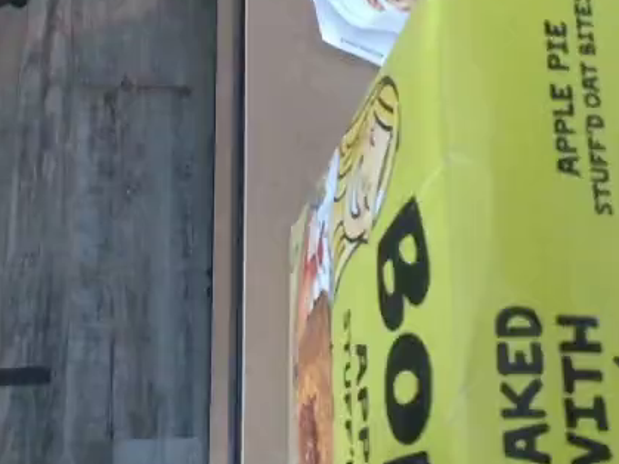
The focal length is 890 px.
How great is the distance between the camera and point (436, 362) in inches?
5.47

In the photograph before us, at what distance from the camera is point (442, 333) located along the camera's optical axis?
13.8 cm

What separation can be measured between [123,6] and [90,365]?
45.6 cm

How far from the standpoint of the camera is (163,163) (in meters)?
1.08

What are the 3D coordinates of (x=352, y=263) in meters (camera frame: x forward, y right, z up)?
(0.193, 0.009, -0.007)

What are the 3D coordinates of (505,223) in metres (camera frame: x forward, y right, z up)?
(0.140, 0.031, 0.001)

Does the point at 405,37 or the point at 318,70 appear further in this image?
the point at 318,70

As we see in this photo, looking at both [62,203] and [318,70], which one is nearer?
[318,70]

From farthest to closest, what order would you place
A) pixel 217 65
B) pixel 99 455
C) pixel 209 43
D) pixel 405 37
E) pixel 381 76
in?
pixel 209 43 > pixel 217 65 > pixel 99 455 > pixel 381 76 > pixel 405 37

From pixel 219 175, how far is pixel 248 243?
28.22 inches

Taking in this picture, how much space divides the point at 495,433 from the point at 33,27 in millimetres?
1084

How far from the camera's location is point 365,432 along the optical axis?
17.1 centimetres

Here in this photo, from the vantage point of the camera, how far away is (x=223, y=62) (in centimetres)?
104.7

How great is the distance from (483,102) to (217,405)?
80.9cm

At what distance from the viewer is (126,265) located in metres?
1.03

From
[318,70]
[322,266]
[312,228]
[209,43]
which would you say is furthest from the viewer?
[209,43]

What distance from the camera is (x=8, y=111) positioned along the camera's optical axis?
1.07 m

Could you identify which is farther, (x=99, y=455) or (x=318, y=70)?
(x=99, y=455)

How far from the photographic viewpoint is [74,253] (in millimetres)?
1026

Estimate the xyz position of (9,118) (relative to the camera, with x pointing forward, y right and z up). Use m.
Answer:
(1.069, -0.354, 0.133)

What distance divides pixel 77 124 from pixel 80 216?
11.6 cm

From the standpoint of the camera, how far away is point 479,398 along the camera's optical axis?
0.431 ft
